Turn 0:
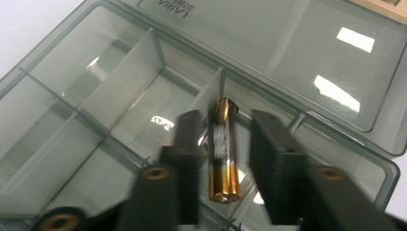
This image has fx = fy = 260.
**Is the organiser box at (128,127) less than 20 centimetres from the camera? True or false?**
True.

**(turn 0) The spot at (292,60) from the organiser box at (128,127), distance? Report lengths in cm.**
12.2

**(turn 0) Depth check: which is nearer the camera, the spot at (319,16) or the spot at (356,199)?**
spot at (356,199)

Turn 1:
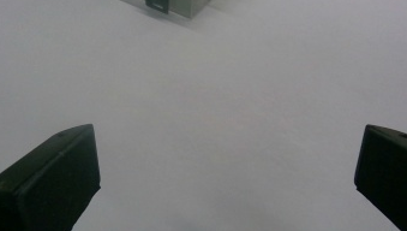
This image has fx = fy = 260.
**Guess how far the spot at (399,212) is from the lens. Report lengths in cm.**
7.7

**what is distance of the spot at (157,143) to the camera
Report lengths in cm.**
19.7

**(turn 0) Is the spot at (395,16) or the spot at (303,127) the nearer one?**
spot at (303,127)

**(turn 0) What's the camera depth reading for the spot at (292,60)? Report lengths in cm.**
18.5

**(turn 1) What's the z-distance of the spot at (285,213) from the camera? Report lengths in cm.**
17.5

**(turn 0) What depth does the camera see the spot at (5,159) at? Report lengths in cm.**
16.6

